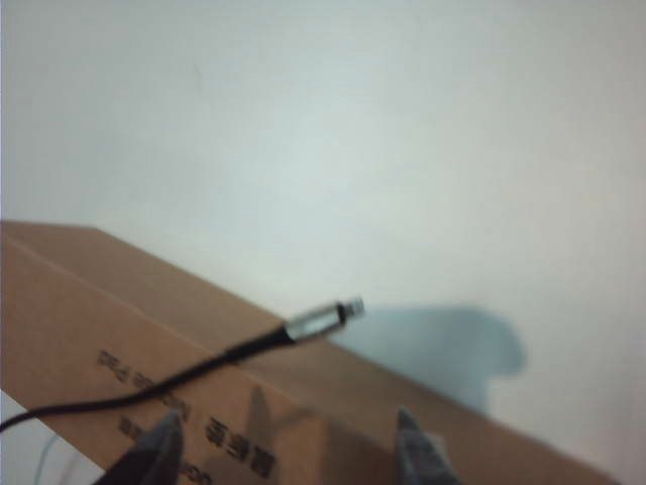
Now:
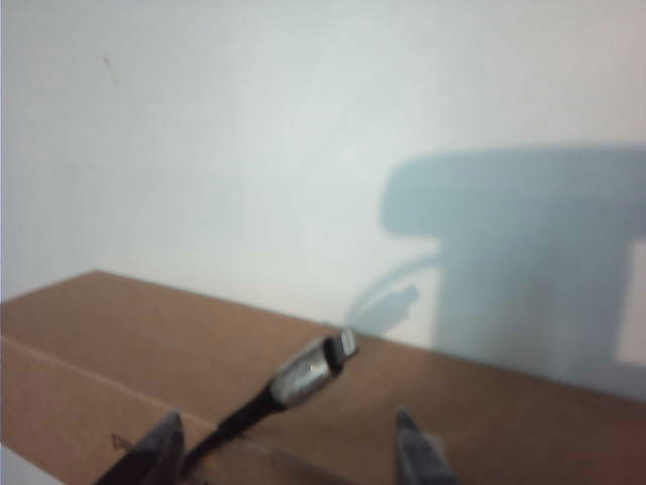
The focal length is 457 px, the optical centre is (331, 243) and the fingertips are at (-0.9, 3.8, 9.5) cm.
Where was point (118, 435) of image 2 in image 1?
[107, 353]
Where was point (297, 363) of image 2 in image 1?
[311, 314]
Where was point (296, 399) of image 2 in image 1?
[305, 337]
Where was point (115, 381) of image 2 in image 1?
[130, 304]
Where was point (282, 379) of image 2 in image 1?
[294, 323]
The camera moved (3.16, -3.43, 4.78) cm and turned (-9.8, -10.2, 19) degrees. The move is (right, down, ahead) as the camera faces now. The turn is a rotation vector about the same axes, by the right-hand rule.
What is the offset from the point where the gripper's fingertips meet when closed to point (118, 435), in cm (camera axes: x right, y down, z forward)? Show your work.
In image 1: (107, 353)
Lens distortion: small
With the camera's turn undone = (107, 353) rotated by (9.8, 10.2, -19) degrees = (236, 317)
Disparity in x = 236 - 118 = 118 px
Pixels from centre = 236 - 331 = -95 px
Depth = (focal length * move right - pixels from centre * move ahead) / disparity = (457 * 3.16 - (-95) * 4.78) / 118 = (1444.12 - (-454.1)) / 118 = 1898.22 / 118 = 16.1 cm
Right of the camera = (x - centre x) * depth / focal length = (118 - 331) * 16.1 / 457 = -7.5 cm
Down from the camera = (y - centre y) * depth / focal length = (435 - 243) * 16.1 / 457 = 6.8 cm
From the fingertips = (right, down, depth) - fingertips = (-7.5, 6.8, 16.1) - (-0.9, 3.8, 9.5) = (-6.6, 3.0, 6.6) cm
Between the fingers? no
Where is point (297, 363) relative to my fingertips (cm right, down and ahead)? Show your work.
In image 1: (311, 314)
Lens distortion: small
With the camera's turn undone = (311, 314) rotated by (9.8, 10.2, -19) degrees = (403, 226)
Disparity in y = 226 - 363 = -137 px
Pixels from centre = 226 - 243 = -17 px
Depth = (focal length * move down - pixels from centre * move ahead) / disparity = (457 * (-3.43) - (-17) * 4.78) / (-137) = (-1567.51 - (-81.26)) / (-137) = -1486.25 / (-137) = 10.8 cm
Right of the camera = (x - centre x) * depth / focal length = (297 - 331) * 10.8 / 457 = -0.8 cm
Down from the camera = (y - centre y) * depth / focal length = (363 - 243) * 10.8 / 457 = 2.8 cm
From the fingertips = (right, down, depth) - fingertips = (-0.8, 2.8, 10.8) - (-0.9, 3.8, 9.5) = (0.1, -1.0, 1.3) cm
Between the fingers? no
